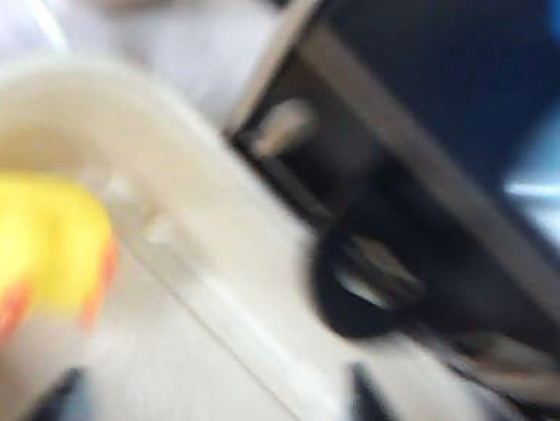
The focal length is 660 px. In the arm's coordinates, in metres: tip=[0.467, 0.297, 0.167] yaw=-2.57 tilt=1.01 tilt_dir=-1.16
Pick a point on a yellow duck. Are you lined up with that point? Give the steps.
Yellow duck: pixel (16, 244)
Spot straight below the gripper: (155, 400)
Gap right in the picture ~ -0.043 m
Gap up in the picture ~ 0.035 m
Picture right, in the arm's axes = (cos(yaw), sin(yaw)) = (cos(-2.57), sin(-2.57)) = (-0.841, -0.541)
Picture up, in the arm's axes = (-sin(yaw), cos(yaw)) = (0.541, -0.841)
Move = gap right * picture right + gap up * picture up = -0.043 * (-0.841, -0.541) + 0.035 * (0.541, -0.841) = (0.055, -0.006) m
New position = tip + move = (0.467, 0.297) + (0.055, -0.006) = (0.522, 0.291) m
Distance to move = sqrt(0.055**2 + (-0.006)**2) = 0.055 m
Lined up (within 0.02 m)? 0.055 >= 0.02, so no
